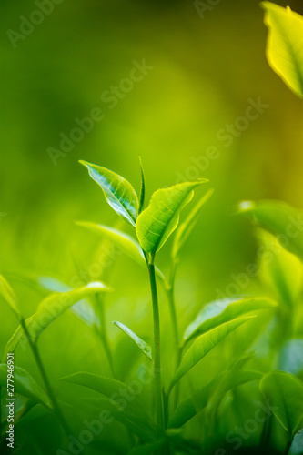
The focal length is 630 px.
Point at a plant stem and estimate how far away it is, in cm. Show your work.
Pixel: (156, 346)
Opposite edges: (151, 260), (160, 426)
Size in pixels = sqrt((160 - 151)**2 + (426 - 260)**2) = 166 px
Physical size ~ 7.4 cm
Distance = focal length * physical size / size in pixels = 630 * 7.4 / 166 = 28.1 cm
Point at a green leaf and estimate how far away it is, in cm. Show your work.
Pixel: (116, 397)
Opposite edges: (77, 372), (156, 429)
Size in pixels = sqrt((156 - 77)**2 + (429 - 372)**2) = 97 px
Physical size ~ 4.5 cm
Distance = focal length * physical size / size in pixels = 630 * 4.5 / 97 = 29.2 cm
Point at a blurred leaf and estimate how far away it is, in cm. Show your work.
Pixel: (53, 311)
Opposite edges: (5, 351), (99, 281)
Size in pixels = sqrt((99 - 5)**2 + (351 - 281)**2) = 117 px
Physical size ~ 5.4 cm
Distance = focal length * physical size / size in pixels = 630 * 5.4 / 117 = 29.1 cm
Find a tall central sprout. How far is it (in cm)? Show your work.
Pixel: (147, 237)
Opposite edges: (142, 170), (162, 425)
Size in pixels = sqrt((162 - 142)**2 + (425 - 170)**2) = 256 px
Physical size ~ 11.3 cm
Distance = focal length * physical size / size in pixels = 630 * 11.3 / 256 = 27.8 cm
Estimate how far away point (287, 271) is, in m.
0.374
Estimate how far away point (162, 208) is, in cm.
27.3
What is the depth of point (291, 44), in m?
0.301
